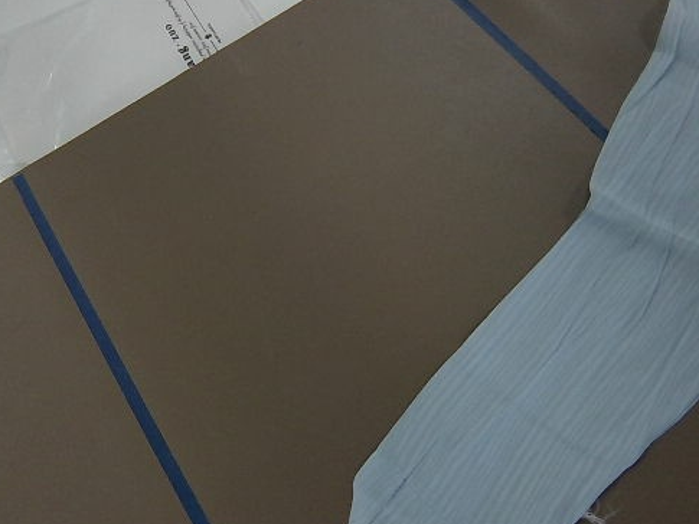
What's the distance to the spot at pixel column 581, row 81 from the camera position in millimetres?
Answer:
The camera is 546 millimeters from the spot at pixel column 581, row 81.
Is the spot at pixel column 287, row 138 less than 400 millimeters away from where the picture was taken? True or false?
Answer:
false
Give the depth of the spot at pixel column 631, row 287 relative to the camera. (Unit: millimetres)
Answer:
Around 477 millimeters.
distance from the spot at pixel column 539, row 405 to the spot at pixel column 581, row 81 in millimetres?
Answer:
That's roughly 264 millimeters.
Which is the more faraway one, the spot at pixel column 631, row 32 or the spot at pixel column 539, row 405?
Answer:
The spot at pixel column 631, row 32, it's more distant.
